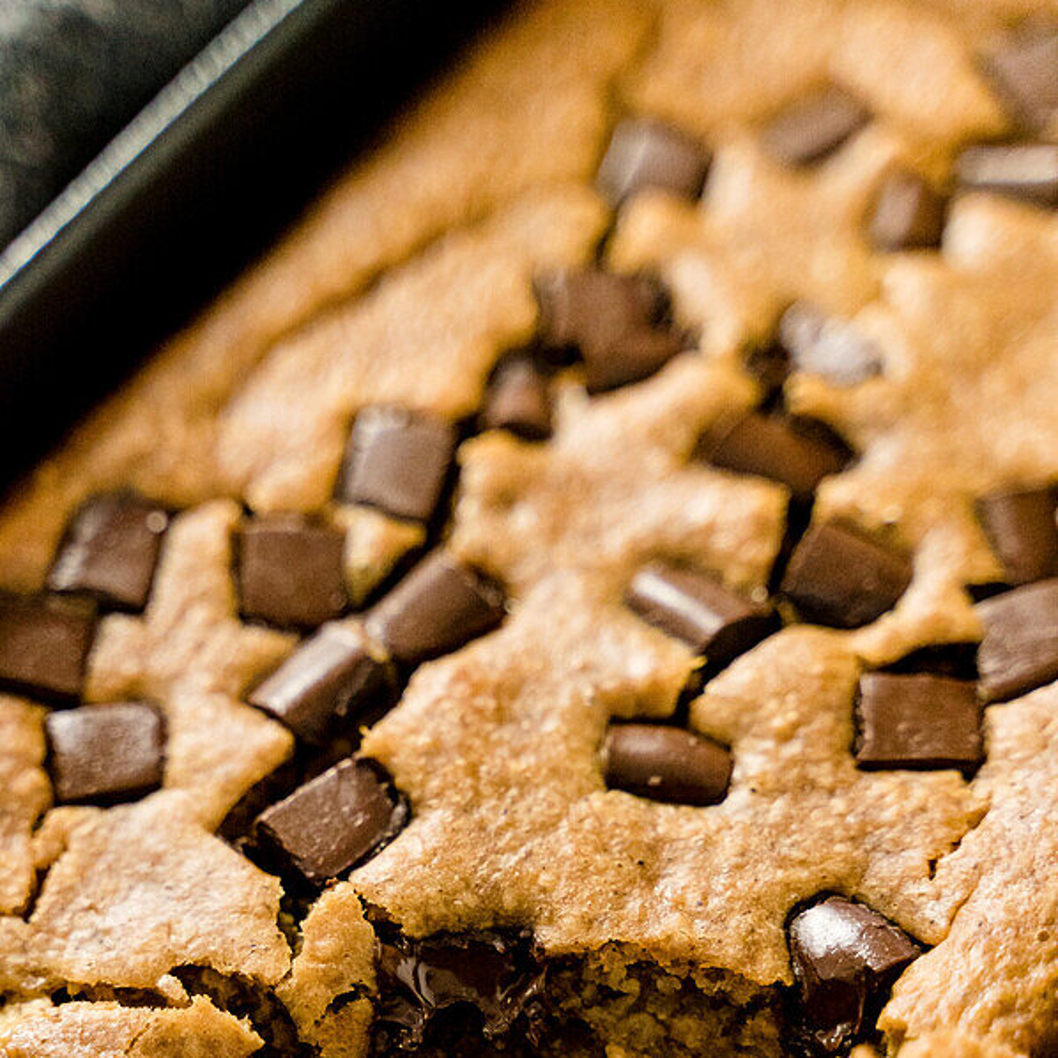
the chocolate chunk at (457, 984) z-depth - 18 centimetres.
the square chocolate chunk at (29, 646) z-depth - 20 centimetres.
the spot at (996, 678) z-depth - 19 centimetres.
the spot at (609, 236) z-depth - 23 centimetres.
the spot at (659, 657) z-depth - 20 centimetres.
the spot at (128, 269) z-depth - 21 centimetres.
